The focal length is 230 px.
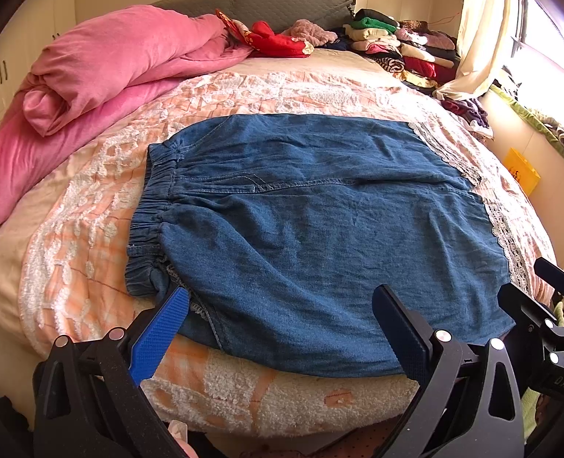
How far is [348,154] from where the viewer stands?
0.277 m

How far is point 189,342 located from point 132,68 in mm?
504

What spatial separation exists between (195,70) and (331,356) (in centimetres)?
77.2

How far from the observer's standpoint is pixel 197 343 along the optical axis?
15.1 centimetres

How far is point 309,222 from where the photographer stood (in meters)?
0.205

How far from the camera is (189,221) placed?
18.2cm

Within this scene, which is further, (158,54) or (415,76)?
(415,76)

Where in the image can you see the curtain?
[473, 47]

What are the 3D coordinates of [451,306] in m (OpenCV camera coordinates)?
(0.166, 0.076, 0.165)

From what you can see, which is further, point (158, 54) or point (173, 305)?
point (158, 54)

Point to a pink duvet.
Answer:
(107,69)

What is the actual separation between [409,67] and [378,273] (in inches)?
72.39

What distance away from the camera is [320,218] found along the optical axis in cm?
20.7

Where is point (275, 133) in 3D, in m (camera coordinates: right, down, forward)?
(-0.008, -0.134, 0.298)

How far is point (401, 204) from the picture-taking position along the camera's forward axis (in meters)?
0.227

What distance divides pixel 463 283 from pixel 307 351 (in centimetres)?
18.1

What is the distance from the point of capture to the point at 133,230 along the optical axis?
175 millimetres

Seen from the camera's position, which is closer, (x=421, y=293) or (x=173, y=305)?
(x=173, y=305)

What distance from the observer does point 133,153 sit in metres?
0.282
